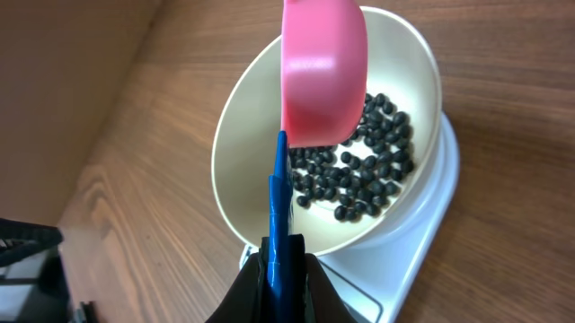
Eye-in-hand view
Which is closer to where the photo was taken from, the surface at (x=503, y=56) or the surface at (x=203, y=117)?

surface at (x=503, y=56)

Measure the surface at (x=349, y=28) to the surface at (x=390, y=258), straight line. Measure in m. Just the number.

0.156

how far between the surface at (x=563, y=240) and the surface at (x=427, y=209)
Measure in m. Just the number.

0.073

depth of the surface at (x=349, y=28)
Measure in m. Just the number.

0.116

